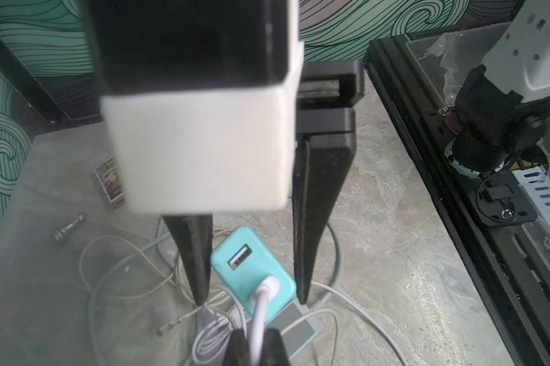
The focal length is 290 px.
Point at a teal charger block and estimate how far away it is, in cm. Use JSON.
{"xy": [244, 262], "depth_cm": 13.2}
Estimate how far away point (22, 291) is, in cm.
43.5
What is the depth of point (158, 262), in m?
0.424
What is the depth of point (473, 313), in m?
0.333
